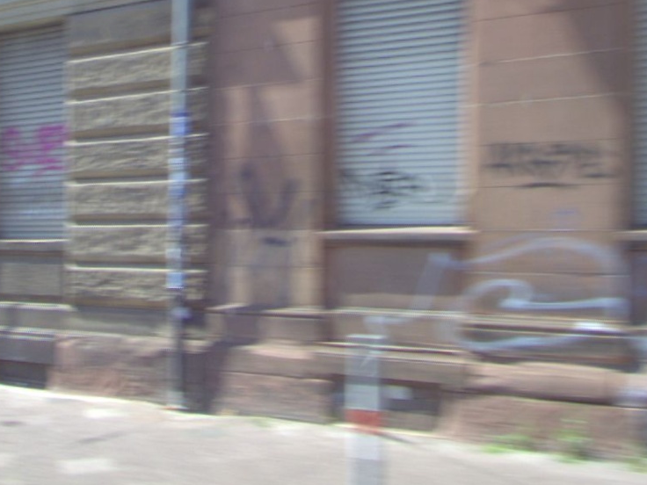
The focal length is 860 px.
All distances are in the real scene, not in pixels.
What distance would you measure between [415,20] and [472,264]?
1.82 m

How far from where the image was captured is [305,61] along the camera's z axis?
21.9 ft

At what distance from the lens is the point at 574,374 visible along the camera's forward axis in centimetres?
584

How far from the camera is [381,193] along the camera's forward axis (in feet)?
22.0

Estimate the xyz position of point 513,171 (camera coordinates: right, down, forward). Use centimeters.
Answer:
(126, -46, 605)

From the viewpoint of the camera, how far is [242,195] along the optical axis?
22.7 ft

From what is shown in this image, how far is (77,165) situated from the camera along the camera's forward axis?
7501 mm

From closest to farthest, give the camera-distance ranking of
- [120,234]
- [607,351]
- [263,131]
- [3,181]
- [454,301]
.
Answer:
[607,351], [454,301], [263,131], [120,234], [3,181]

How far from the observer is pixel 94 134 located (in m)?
7.45

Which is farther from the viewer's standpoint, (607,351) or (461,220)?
(461,220)

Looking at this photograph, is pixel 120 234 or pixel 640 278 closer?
pixel 640 278

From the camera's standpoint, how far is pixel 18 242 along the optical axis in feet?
25.9

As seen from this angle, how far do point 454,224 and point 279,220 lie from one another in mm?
1327

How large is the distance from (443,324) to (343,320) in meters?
0.76

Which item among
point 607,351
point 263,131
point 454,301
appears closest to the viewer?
point 607,351

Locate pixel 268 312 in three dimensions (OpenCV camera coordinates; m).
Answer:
(-0.44, 0.52, 6.76)

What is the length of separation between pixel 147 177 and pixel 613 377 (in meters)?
3.87

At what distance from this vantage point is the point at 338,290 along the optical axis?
664 centimetres

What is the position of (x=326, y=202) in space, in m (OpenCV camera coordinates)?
(0.01, -0.30, 6.70)

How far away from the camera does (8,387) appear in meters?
7.79

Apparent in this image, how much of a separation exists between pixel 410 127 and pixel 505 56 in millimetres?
885

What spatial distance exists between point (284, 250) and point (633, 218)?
2467 millimetres

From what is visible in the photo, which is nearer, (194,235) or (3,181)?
(194,235)
